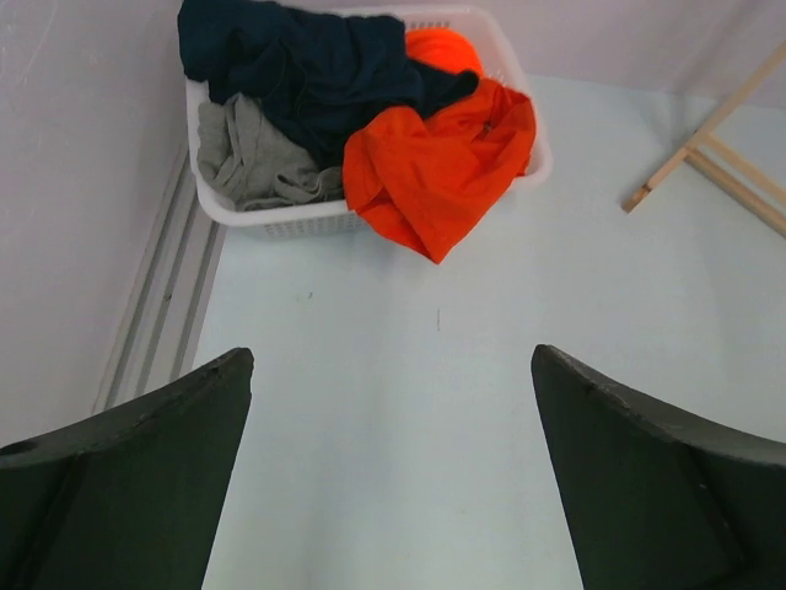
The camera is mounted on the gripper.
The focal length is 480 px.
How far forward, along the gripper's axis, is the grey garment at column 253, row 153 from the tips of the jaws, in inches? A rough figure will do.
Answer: 12 in
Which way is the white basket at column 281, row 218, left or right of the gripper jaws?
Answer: left
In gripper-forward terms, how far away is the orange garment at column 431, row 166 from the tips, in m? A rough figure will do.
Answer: 0.25 m
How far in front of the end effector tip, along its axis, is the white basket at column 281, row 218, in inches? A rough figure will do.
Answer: 10 in
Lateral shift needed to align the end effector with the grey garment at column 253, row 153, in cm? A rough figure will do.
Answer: left by 13 cm
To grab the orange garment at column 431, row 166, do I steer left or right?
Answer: right
